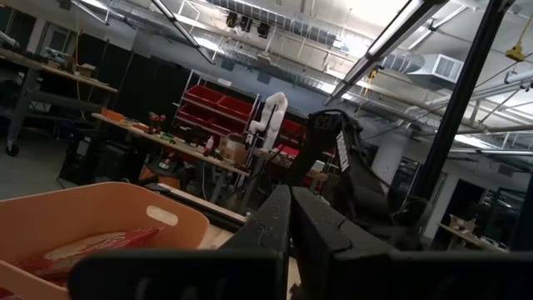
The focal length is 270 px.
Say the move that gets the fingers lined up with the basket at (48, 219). left 30.2 centimeters / down 14.9 centimeters
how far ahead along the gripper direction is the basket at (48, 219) 20.4 centimeters
